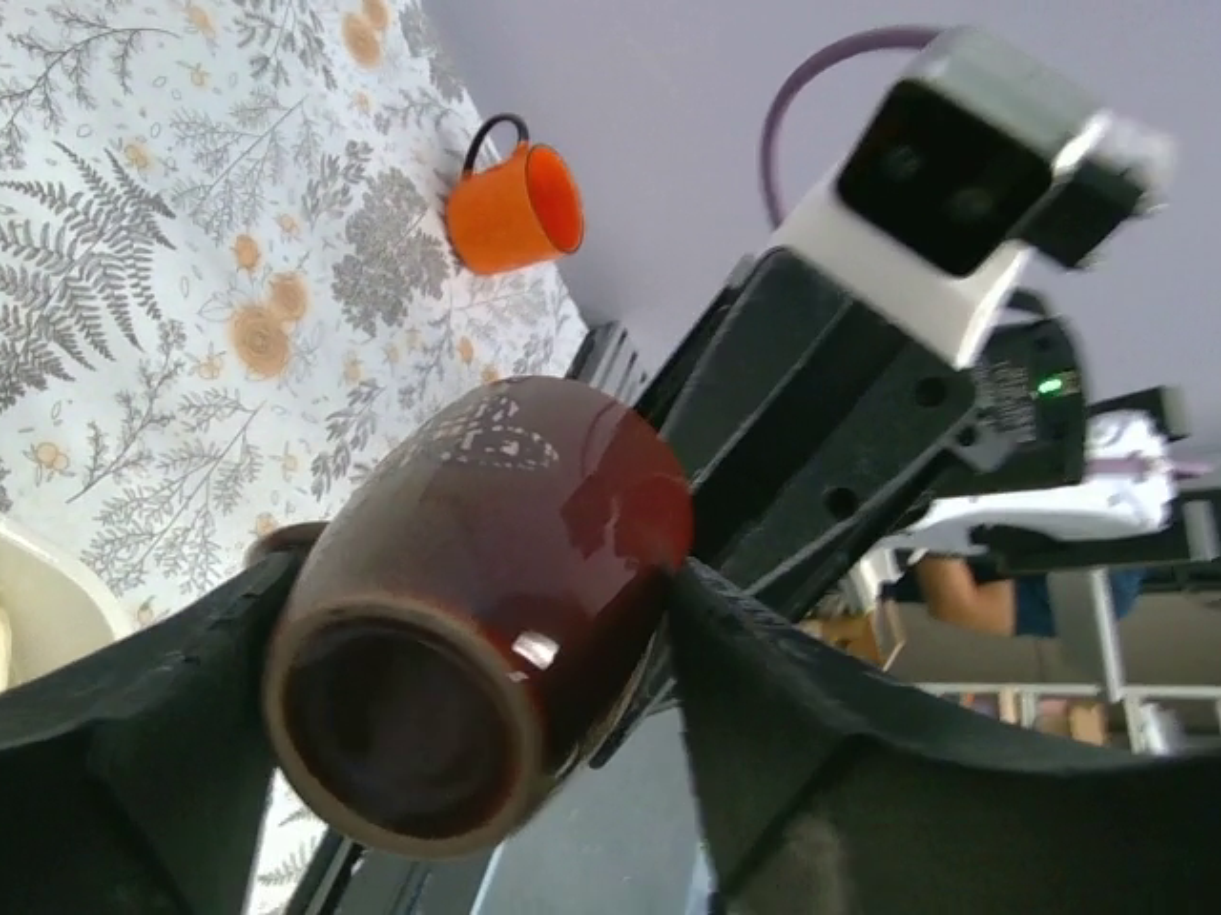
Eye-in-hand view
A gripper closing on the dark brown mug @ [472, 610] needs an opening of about 55 mm.
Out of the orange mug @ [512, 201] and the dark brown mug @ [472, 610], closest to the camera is the dark brown mug.
